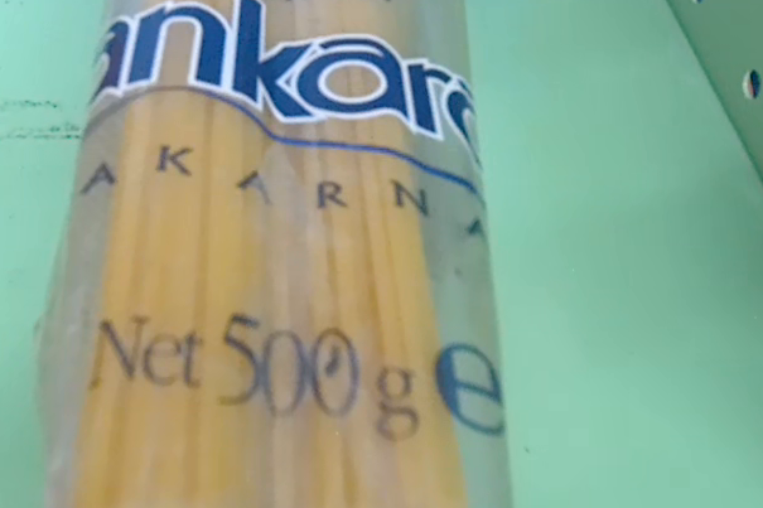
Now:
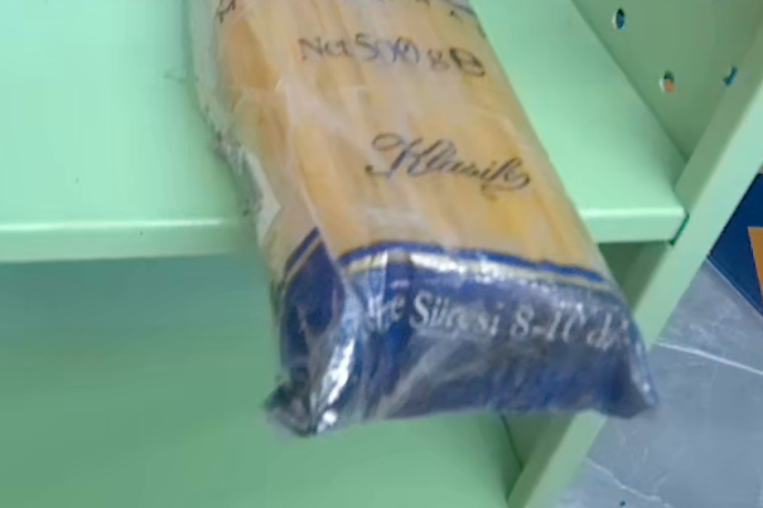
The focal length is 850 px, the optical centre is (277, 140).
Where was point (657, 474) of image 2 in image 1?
out of view
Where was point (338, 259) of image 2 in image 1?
out of view
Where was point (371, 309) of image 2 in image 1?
out of view
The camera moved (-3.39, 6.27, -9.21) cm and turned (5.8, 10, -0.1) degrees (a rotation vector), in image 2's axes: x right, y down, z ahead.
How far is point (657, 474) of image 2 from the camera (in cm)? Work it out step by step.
Same point in image 1: out of view, so can't triangulate
Depth ~ 47.9 cm
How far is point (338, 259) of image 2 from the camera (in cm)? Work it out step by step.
Same point in image 1: out of view, so can't triangulate
Depth ~ 14.1 cm
